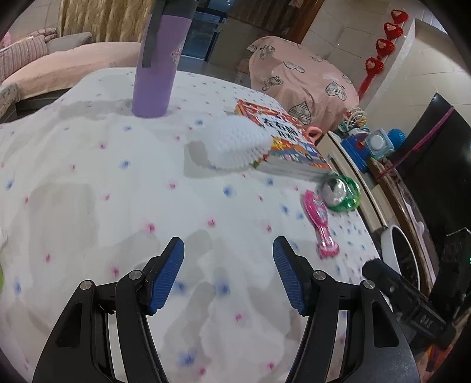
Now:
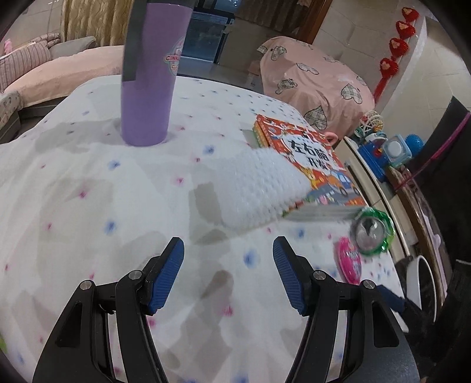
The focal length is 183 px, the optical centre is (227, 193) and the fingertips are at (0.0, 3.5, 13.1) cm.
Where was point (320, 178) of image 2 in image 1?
[287, 144]
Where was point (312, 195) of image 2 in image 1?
[278, 153]
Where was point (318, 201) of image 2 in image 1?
[283, 157]
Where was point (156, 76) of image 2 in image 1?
[163, 67]
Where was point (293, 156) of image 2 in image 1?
[264, 128]
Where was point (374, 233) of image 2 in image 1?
[339, 190]
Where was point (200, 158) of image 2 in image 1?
[192, 127]
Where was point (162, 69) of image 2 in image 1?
[168, 62]
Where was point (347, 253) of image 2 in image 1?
[312, 201]
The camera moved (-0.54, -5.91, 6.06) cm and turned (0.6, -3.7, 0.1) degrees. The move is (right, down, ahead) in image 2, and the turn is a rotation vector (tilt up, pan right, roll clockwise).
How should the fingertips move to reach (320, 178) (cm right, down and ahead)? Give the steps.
Match in image 1: (287, 144)
Lens distortion: too large to triangulate
Depth ≈ 22.0 cm
Right of the camera ≈ 12.5 cm
Down from the camera ≈ -2.1 cm
Offset = (right, down, depth) - fingertips = (12.5, -2.1, 22.0) - (0.0, 3.5, 13.1) = (12.5, -5.6, 8.9) cm
Between the fingers? no
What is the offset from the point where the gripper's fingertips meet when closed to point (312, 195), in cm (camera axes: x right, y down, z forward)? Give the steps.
Match in image 1: (278, 153)
Lens distortion: too large to triangulate
Depth ≈ 19.0 cm
Right of the camera ≈ 9.7 cm
Down from the camera ≈ 0.2 cm
Offset = (right, down, depth) - fingertips = (9.7, 0.2, 19.0) - (0.0, 3.5, 13.1) = (9.7, -3.3, 5.9) cm
Between the fingers? no
